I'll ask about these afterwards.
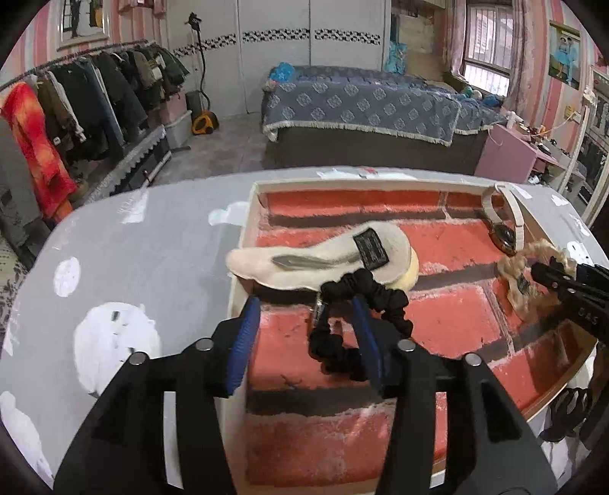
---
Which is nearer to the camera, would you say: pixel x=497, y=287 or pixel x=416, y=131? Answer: pixel x=497, y=287
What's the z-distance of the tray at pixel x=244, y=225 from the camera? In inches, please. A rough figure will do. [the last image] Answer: 7
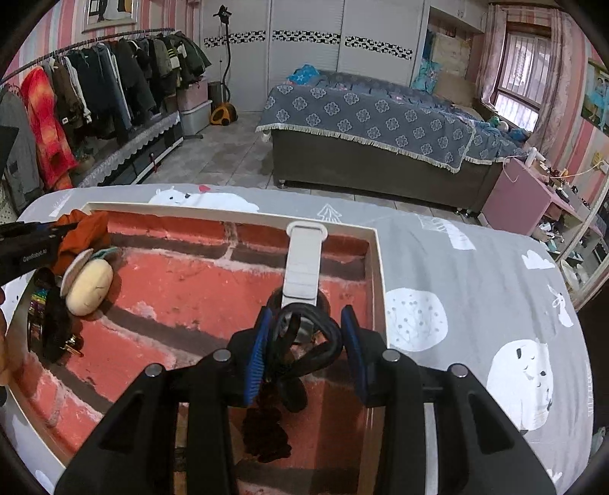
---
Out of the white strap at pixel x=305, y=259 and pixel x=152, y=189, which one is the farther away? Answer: pixel x=152, y=189
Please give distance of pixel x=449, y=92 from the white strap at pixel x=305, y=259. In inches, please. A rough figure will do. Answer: 141
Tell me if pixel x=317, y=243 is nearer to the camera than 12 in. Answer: yes
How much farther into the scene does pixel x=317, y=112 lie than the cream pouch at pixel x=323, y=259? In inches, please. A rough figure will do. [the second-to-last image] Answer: 41
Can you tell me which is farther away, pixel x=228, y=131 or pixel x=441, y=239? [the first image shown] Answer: pixel x=228, y=131
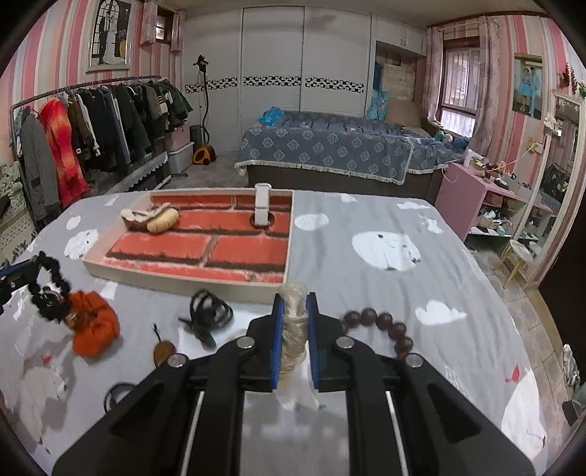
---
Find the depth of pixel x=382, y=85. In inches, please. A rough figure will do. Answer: 108
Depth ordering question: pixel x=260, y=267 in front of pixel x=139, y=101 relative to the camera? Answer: yes
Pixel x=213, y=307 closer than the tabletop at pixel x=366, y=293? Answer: yes
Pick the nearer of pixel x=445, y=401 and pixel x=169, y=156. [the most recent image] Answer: pixel x=445, y=401
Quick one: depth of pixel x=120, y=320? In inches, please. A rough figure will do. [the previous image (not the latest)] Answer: 5
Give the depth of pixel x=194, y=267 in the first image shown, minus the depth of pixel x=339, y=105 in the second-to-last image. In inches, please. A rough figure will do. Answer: -36
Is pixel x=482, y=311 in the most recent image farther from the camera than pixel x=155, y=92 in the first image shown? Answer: no
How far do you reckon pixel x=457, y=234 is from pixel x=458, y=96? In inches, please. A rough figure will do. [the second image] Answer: 137
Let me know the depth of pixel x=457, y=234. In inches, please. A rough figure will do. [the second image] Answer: 9
